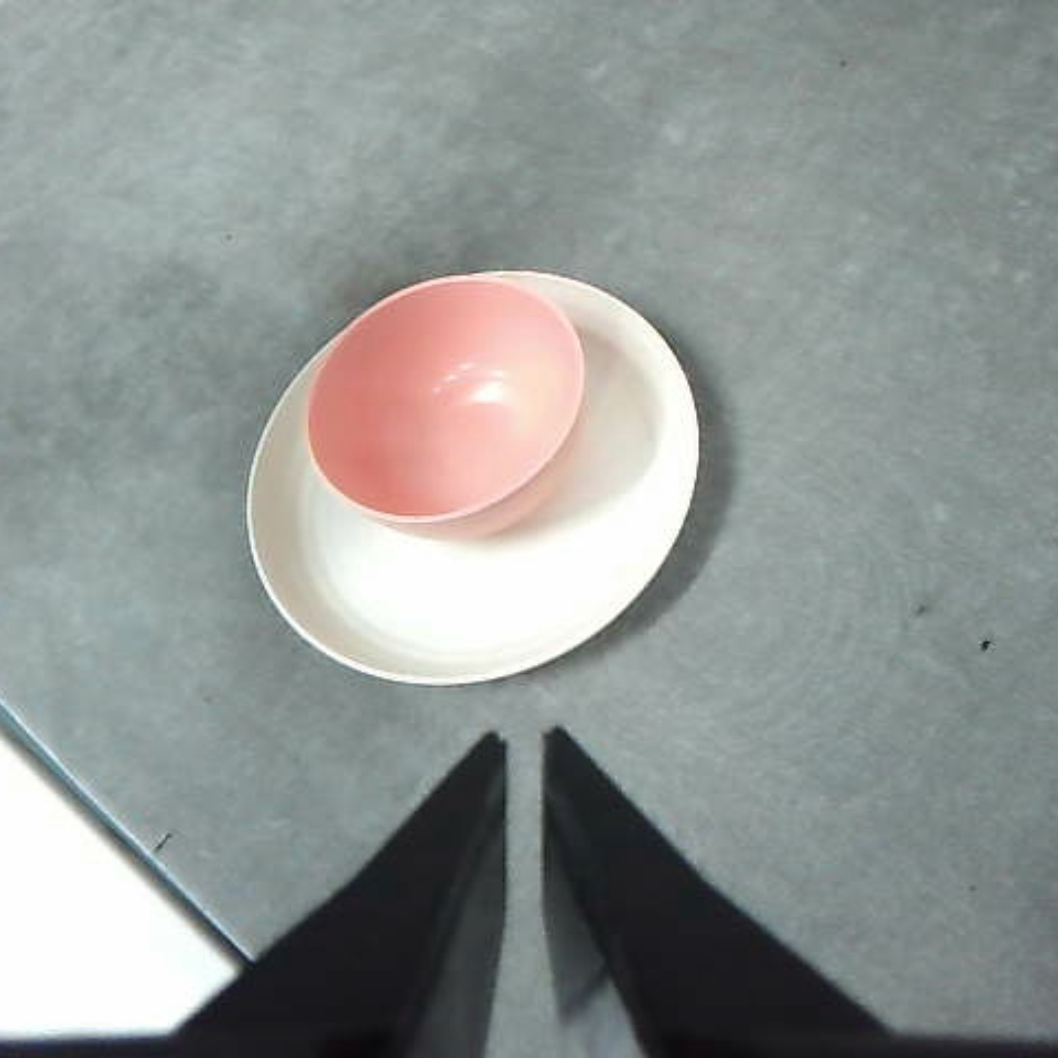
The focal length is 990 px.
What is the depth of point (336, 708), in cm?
41.9
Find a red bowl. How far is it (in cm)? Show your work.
Position in the image: (444, 402)
Endpoints: (347, 496), (543, 300)
Size in pixels = √((543 - 347)² + (496 - 300)²) = 277 px
True size ≈ 11.6 cm
Depth = focal length · true size / size in pixels = 990 · 11.6 / 277 = 41.5 cm
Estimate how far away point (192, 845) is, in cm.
40.7
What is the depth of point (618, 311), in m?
0.449
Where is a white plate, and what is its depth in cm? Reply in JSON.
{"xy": [611, 486], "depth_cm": 42.5}
